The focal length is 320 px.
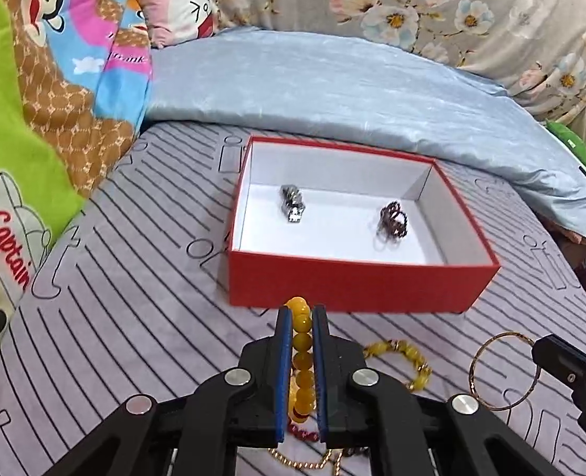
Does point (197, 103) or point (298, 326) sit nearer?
point (298, 326)

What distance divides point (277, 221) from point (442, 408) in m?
0.293

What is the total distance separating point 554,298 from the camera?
0.302m

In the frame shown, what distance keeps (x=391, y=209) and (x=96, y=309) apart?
0.317 meters

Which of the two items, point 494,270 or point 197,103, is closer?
point 494,270

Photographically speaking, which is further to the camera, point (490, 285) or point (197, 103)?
point (197, 103)

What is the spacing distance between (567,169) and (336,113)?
68.1cm

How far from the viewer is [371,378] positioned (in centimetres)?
7.1

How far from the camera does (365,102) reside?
1.936 ft

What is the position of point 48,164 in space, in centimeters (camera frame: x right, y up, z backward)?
(-28.9, 8.4, -29.4)

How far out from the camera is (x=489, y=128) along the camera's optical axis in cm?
66.7

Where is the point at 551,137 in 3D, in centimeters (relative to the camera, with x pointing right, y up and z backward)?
(94.9, 36.6, -86.3)

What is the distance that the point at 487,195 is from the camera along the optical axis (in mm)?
456

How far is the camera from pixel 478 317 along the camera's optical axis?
0.914ft

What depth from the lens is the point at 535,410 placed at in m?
0.201

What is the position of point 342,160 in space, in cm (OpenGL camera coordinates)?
(5.8, 9.1, -36.9)

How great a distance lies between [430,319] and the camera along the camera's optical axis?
0.895ft

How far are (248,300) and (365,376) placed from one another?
190 millimetres

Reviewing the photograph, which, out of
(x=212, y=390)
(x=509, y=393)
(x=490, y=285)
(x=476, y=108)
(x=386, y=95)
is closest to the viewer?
(x=212, y=390)

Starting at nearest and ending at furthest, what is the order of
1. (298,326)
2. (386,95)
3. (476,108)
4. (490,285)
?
(298,326) < (490,285) < (386,95) < (476,108)

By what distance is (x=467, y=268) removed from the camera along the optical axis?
23.4 centimetres

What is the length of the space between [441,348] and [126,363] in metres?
0.259

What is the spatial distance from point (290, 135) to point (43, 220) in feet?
1.243
